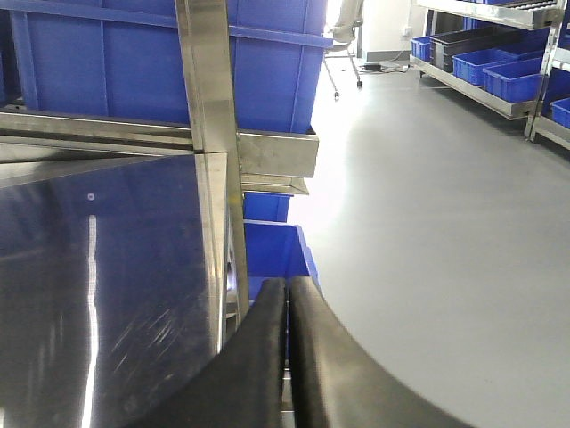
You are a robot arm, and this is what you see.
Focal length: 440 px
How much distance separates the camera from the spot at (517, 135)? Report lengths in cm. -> approx. 298.9 cm
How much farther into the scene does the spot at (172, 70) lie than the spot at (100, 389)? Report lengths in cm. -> approx. 40.4 cm
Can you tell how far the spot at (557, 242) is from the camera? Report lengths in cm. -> approx. 183.1 cm
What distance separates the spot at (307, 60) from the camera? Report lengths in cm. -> approx. 69.7 cm
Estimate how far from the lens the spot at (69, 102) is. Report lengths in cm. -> approx. 69.0 cm
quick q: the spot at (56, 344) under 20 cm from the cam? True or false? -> false
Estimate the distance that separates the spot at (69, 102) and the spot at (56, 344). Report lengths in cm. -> approx. 49.2 cm
